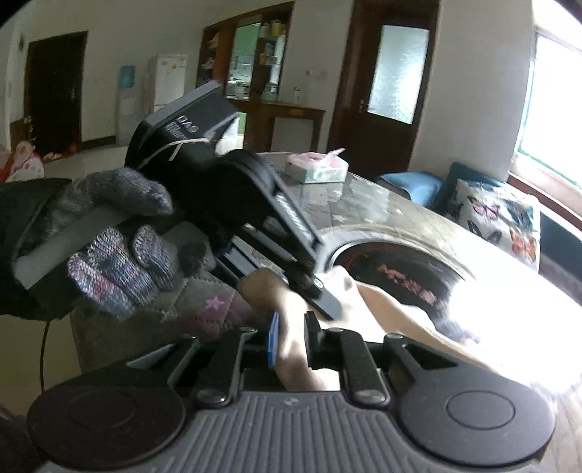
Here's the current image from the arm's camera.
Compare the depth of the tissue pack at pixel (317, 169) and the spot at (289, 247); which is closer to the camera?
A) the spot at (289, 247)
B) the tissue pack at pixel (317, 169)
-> A)
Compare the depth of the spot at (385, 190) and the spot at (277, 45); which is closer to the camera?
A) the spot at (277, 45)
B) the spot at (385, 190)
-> B)
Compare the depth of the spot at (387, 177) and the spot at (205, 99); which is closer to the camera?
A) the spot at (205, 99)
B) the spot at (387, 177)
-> A)
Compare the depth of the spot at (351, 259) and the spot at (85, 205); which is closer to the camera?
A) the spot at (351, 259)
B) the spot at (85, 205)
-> B)
